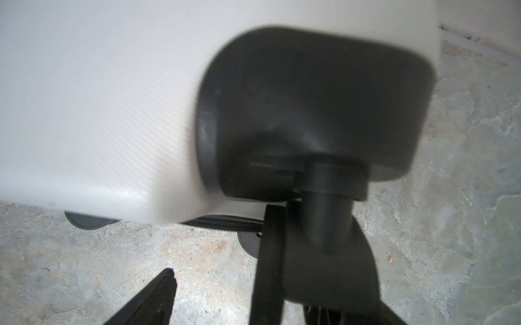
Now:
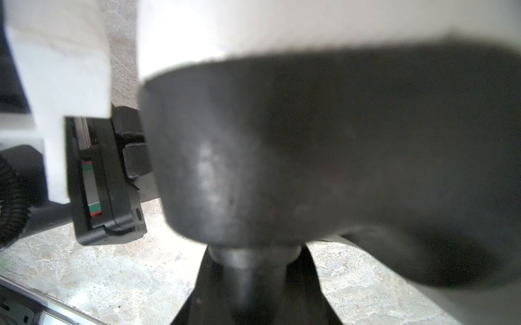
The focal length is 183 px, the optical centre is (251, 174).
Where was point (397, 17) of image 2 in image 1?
out of view
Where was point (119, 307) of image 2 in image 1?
out of view
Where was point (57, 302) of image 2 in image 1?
out of view
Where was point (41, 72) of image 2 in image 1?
out of view
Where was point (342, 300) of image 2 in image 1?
out of view
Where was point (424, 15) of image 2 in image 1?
out of view
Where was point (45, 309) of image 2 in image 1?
out of view
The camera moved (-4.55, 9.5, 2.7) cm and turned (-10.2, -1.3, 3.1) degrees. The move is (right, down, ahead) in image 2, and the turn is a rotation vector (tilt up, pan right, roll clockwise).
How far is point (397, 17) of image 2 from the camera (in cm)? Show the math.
In image 1: out of view, so can't triangulate
Depth by eye ≈ 2.7 cm
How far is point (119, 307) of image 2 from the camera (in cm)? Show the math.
In image 1: out of view, so can't triangulate
Depth by eye ≈ 26.8 cm
